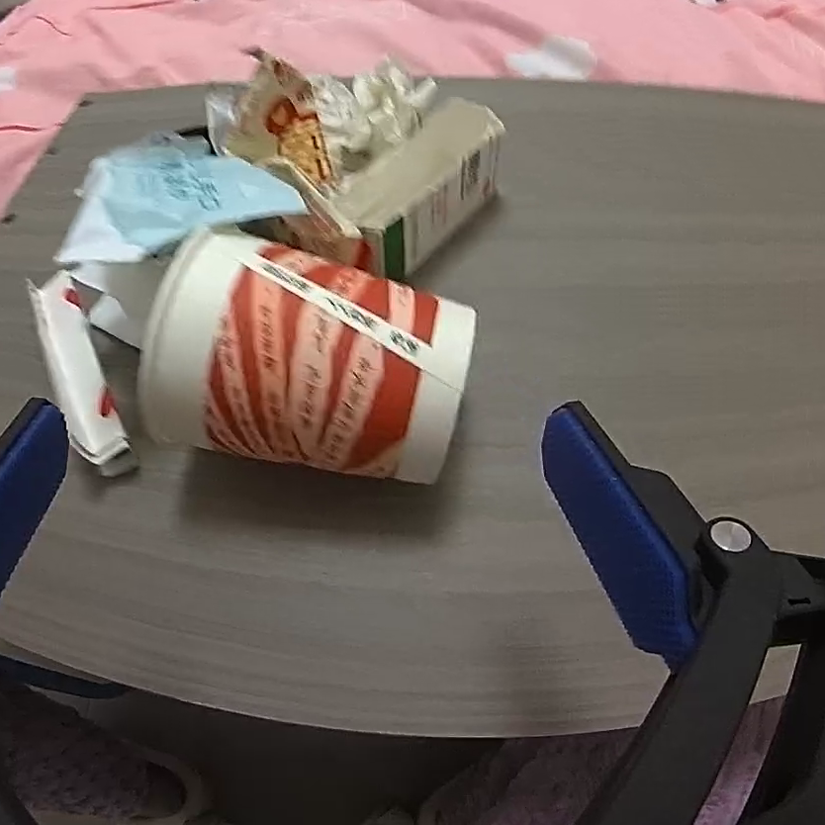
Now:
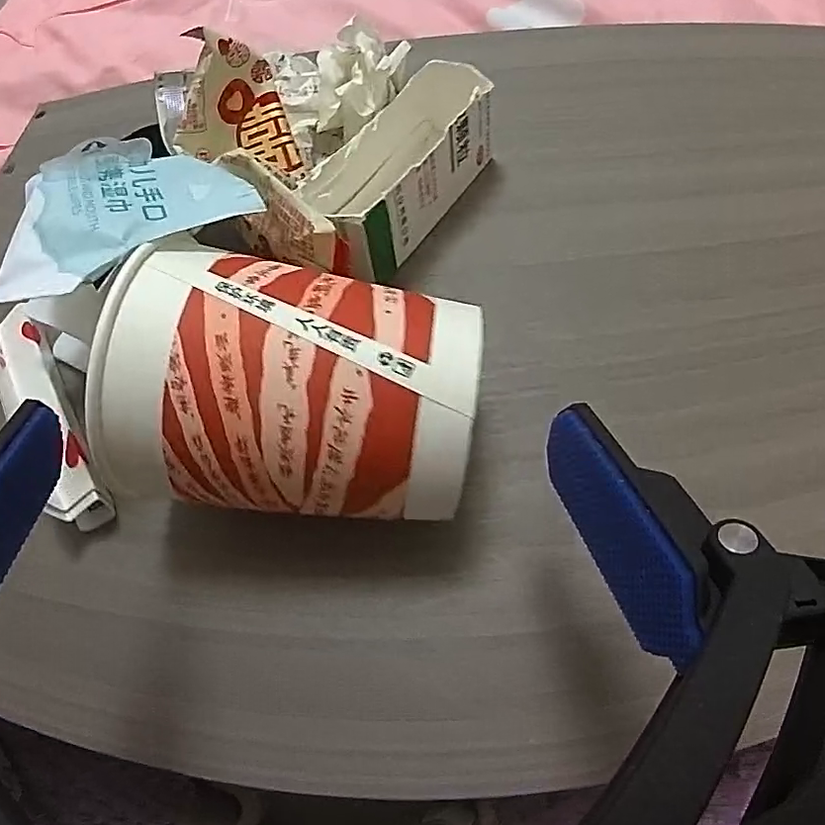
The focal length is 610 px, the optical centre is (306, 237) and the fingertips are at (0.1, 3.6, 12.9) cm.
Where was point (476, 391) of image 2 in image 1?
[466, 374]
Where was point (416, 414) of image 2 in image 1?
[417, 385]
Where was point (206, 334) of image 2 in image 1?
[252, 304]
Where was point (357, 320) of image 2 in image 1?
[376, 307]
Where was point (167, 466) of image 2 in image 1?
[206, 412]
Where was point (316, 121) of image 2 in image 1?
[347, 141]
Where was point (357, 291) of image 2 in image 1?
[377, 284]
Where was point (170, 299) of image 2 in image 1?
[226, 272]
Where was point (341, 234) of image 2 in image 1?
[365, 240]
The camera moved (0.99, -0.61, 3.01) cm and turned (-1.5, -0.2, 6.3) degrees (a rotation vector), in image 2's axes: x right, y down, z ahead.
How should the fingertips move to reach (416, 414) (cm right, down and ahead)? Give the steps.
Match in image 1: (417, 385)
Lens distortion: small
With the camera's turn undone = (417, 385) rotated by (1.5, 0.2, -6.3) degrees = (433, 355)
Disparity in y = 355 - 414 = -59 px
Pixels from centre = 355 - 237 = 118 px
Depth = (focal length * move down - pixels from centre * move ahead) / disparity = (610 * (-0.61) - 118 * 3.01) / (-59) = (-372.1 - 355.18) / (-59) = -727.28 / (-59) = 12.3 cm
Right of the camera: about 2.3 cm
Down from the camera: about 3.7 cm
Offset = (right, down, depth) - fingertips = (2.3, 3.7, 12.3) - (0.1, 3.6, 12.9) = (2.2, 0.1, -0.6) cm
If I closed now, would that point be between the fingertips? maybe
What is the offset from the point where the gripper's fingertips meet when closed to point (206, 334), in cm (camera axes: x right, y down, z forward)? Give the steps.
Match in image 1: (252, 304)
Lens distortion: small
With the camera's turn undone = (252, 304) rotated by (1.5, 0.2, -6.3) degrees = (261, 293)
Disparity in x = 261 - 206 = 55 px
Pixels from centre = 261 - 306 = -45 px
Depth = (focal length * move right - pixels from centre * move ahead) / disparity = (610 * 0.99 - (-45) * 3.01) / 55 = (603.9 - (-135.45)) / 55 = 739.35 / 55 = 13.4 cm
Right of the camera = (x - centre x) * depth / focal length = (206 - 306) * 13.4 / 610 = -2.2 cm
Down from the camera = (y - centre y) * depth / focal length = (334 - 237) * 13.4 / 610 = 2.1 cm
Offset = (right, down, depth) - fingertips = (-2.2, 2.1, 13.4) - (0.1, 3.6, 12.9) = (-2.3, -1.5, 0.5) cm
If I closed now, would that point be between the fingertips? maybe
